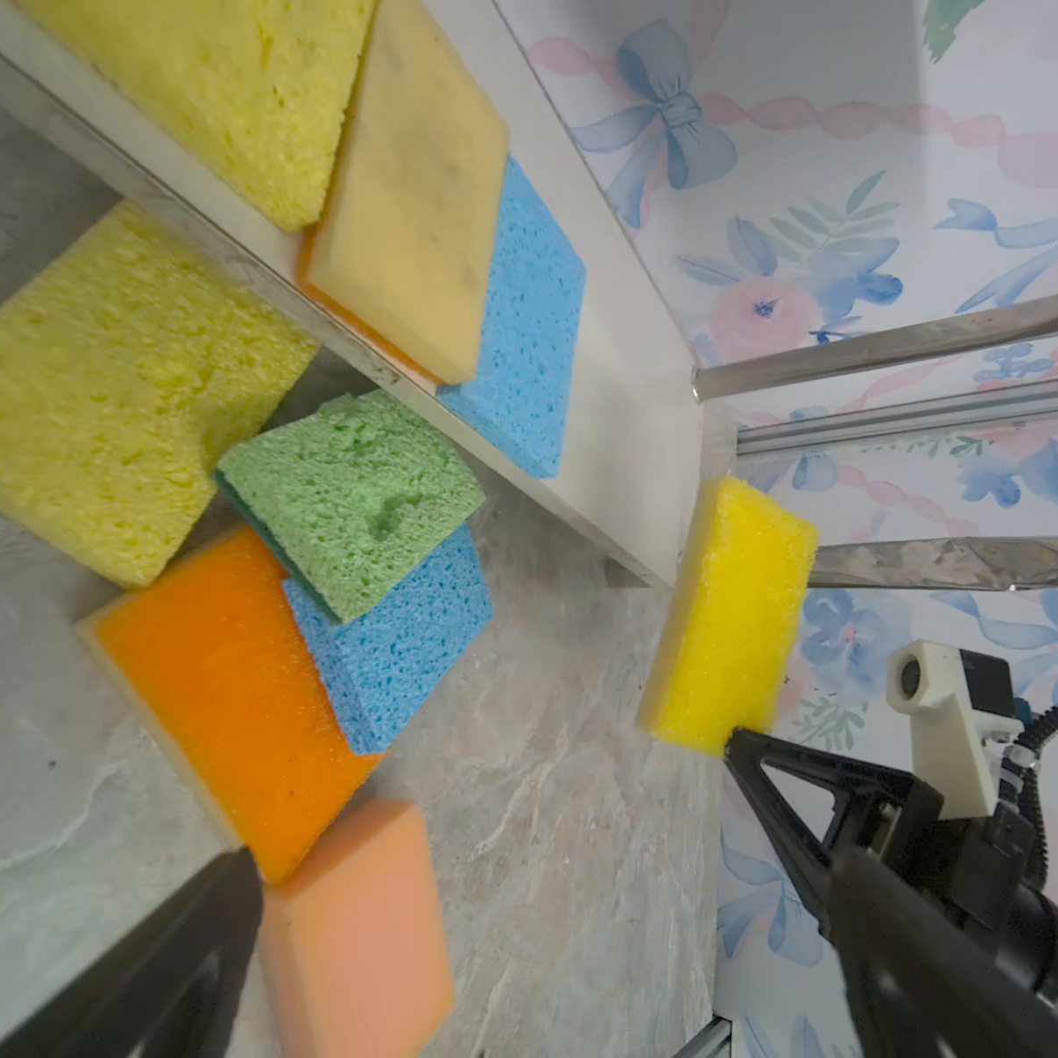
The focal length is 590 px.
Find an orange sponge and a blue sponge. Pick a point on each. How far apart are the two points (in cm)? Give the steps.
Orange sponge: pixel (199, 641), depth: about 20.6 cm
Blue sponge: pixel (511, 402), depth: about 26.5 cm
Gap in the image plane: about 13.9 cm
Depth gap = 26.5 - 20.6 = 5.9 cm
Straight-line distance = sqrt(gap in the image plane^2 + depth gap^2) = sqrt(13.9^2 + 5.9^2) = 15.1 cm
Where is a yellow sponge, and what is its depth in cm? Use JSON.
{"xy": [728, 637], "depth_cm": 27.8}
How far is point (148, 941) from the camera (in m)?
0.072
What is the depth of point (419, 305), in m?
0.209
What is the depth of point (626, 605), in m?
0.534
